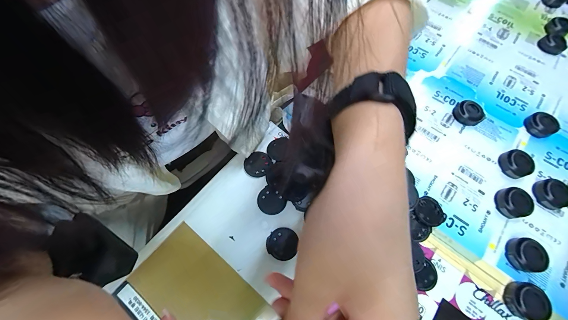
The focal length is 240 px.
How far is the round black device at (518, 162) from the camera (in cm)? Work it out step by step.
Edge pixels: (498, 164), (534, 164)
Real size ≈ 4.0 cm
Size in pixels = 534 − 498 = 36 px
Distance = focal length × real size ÷ size in pixels = 240 × 4.0 ÷ 36 = 26.7 cm
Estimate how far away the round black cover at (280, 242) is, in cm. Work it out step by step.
Edge pixels: (282, 227), (282, 261)
Real size ≈ 3.2 cm
Size in pixels = 261 − 227 = 34 px
Distance = focal length × real size ÷ size in pixels = 240 × 3.2 ÷ 34 = 22.6 cm
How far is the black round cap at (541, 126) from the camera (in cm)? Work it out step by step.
Edge pixels: (523, 125), (559, 125)
Real size ≈ 4.2 cm
Size in pixels = 559 − 523 = 36 px
Distance = focal length × real size ÷ size in pixels = 240 × 4.2 ÷ 36 = 28.0 cm
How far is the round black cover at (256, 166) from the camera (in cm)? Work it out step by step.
Edge pixels: (243, 163), (273, 163)
Real size ≈ 3.2 cm
Size in pixels = 273 − 243 = 30 px
Distance = focal length × real size ÷ size in pixels = 240 × 3.2 ÷ 30 = 25.6 cm
